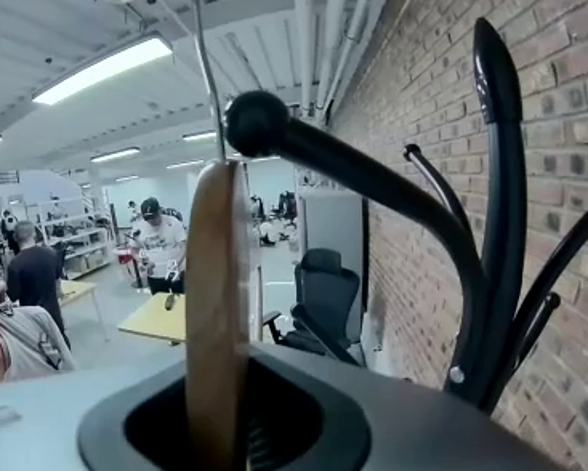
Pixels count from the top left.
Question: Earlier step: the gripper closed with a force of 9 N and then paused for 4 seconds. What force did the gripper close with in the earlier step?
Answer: The gripper closed with a force of 9 N.

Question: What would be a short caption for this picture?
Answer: Coat rack in a busy workshop

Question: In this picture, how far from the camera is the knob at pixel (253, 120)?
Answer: Approx. 0.06 meters.

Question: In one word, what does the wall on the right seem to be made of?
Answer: Brick

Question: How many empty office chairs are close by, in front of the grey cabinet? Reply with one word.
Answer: One

